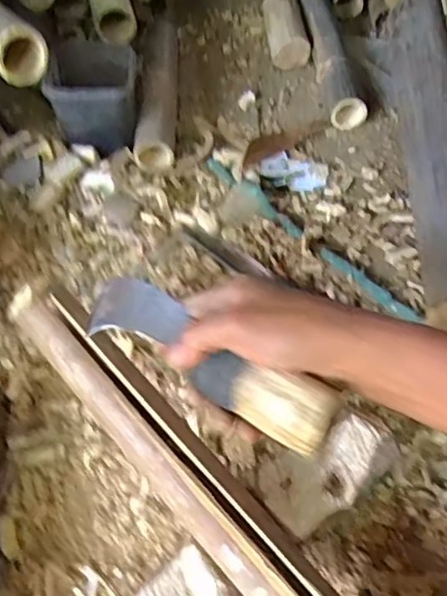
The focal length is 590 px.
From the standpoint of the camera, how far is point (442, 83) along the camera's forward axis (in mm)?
547

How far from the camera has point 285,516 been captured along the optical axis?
505 mm

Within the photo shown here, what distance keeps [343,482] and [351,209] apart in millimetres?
365

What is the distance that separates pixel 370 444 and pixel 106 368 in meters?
0.244

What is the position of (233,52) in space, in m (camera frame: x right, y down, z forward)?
(0.016, -0.403, 0.950)

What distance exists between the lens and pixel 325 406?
339 millimetres

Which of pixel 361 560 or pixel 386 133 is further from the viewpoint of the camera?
pixel 386 133

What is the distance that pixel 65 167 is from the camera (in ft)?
2.558

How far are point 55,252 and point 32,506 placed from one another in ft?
1.004

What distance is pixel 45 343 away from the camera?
53.5cm

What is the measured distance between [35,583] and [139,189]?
460 millimetres

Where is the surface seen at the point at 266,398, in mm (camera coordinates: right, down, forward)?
(27, 61, 359)

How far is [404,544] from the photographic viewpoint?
531 mm

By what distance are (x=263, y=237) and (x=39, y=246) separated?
11.00 inches

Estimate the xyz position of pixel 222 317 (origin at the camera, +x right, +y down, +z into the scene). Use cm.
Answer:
(-0.1, 1.2, 36.6)

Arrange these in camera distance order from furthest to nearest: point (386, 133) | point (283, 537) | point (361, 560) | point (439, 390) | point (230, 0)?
point (230, 0)
point (386, 133)
point (361, 560)
point (283, 537)
point (439, 390)

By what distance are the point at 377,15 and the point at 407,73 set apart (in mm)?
437

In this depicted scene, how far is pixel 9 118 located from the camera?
0.874 meters

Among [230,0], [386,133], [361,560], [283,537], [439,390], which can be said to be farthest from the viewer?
[230,0]

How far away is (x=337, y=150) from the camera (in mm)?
807

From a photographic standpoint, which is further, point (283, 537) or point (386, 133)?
point (386, 133)

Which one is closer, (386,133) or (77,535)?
(77,535)

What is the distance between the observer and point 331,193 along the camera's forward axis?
30.11 inches
